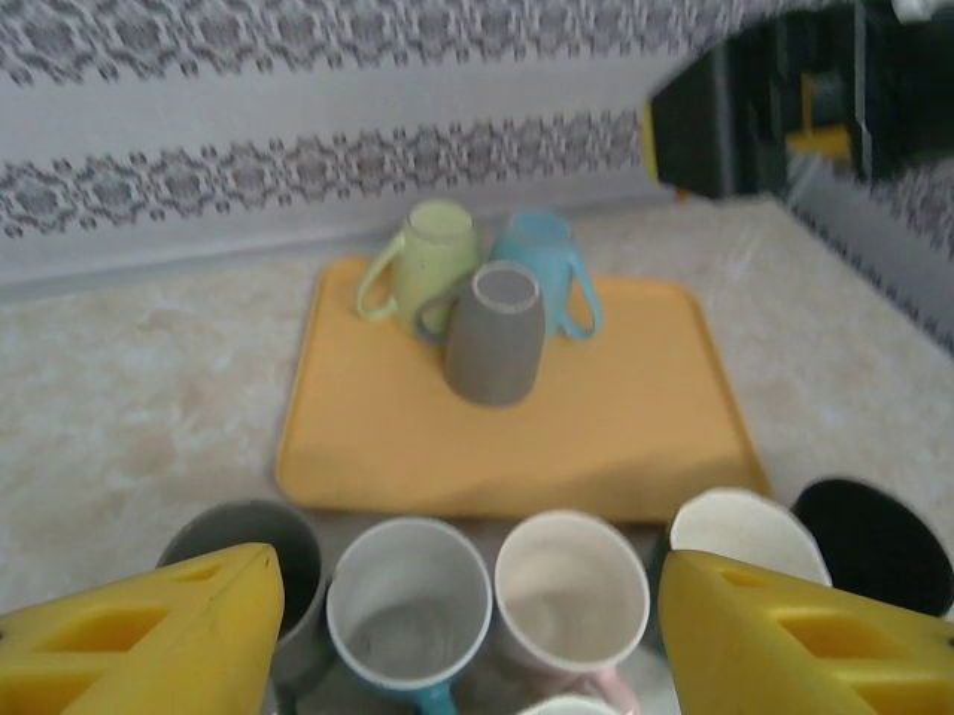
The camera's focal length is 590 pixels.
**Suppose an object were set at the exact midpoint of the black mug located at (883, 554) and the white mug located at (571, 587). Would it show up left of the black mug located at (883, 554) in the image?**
Yes.

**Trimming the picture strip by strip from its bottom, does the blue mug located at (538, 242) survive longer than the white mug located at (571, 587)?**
Yes.

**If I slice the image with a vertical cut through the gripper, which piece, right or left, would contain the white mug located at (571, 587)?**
Right.

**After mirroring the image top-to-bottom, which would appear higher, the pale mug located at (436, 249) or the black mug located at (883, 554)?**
The black mug.

